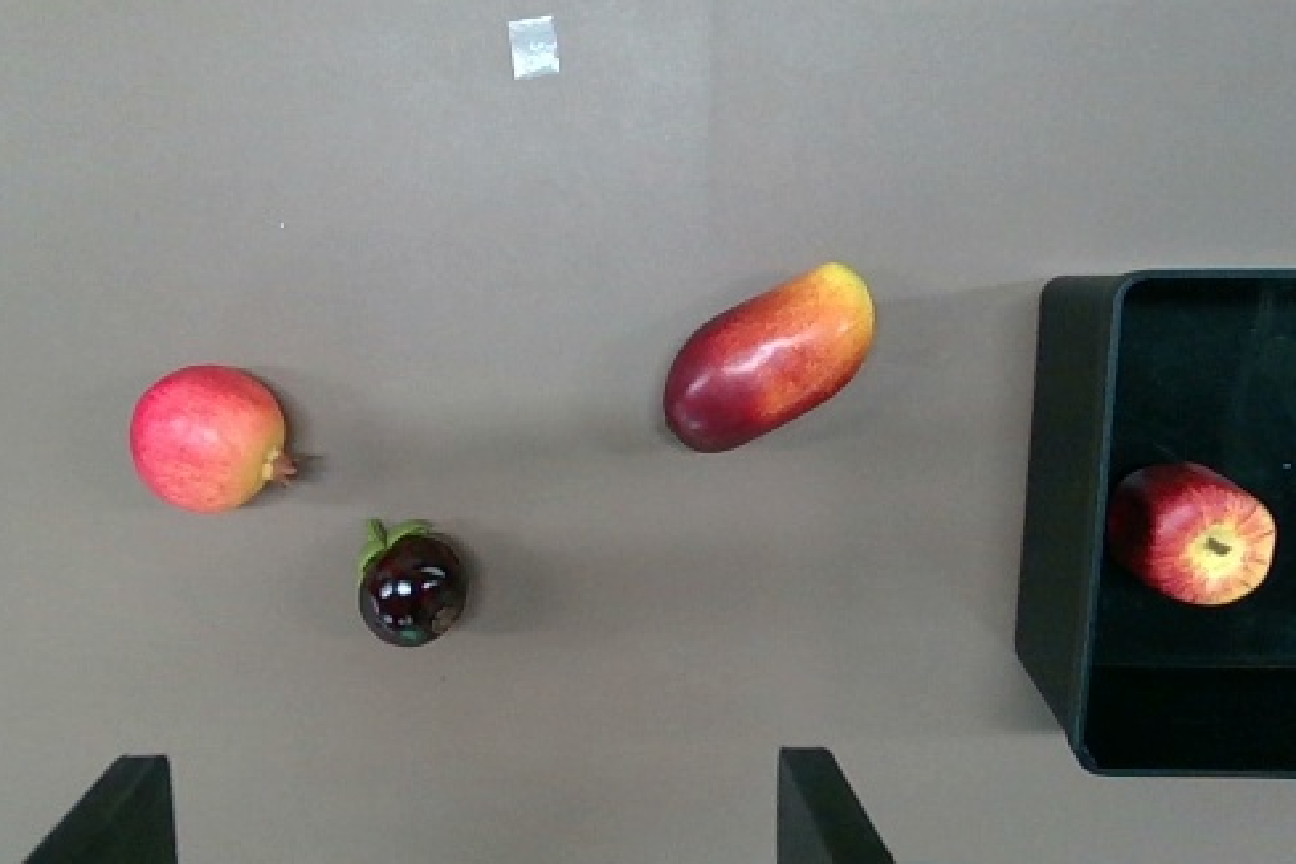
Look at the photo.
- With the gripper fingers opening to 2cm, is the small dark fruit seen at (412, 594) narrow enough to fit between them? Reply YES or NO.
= NO.
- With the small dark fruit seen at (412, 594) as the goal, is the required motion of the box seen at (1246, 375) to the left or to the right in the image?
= left
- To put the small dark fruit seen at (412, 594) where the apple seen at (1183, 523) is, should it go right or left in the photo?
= right
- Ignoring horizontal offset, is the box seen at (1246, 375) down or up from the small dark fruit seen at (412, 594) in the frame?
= up
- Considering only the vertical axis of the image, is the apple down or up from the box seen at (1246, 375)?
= down
